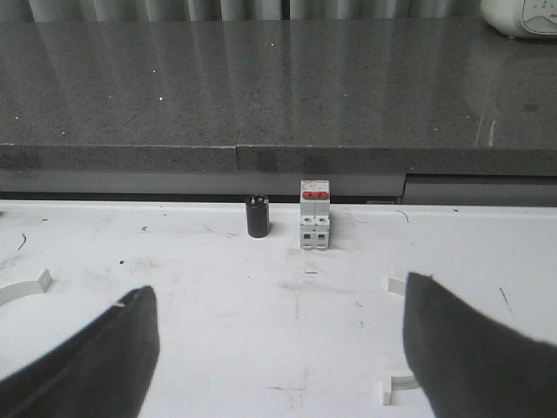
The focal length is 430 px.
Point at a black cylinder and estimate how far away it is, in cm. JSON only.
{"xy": [256, 202], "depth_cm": 52.9}
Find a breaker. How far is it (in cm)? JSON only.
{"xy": [314, 191], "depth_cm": 50.9}
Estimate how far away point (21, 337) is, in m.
0.445
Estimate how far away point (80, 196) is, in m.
0.638
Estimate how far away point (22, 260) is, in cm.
53.6
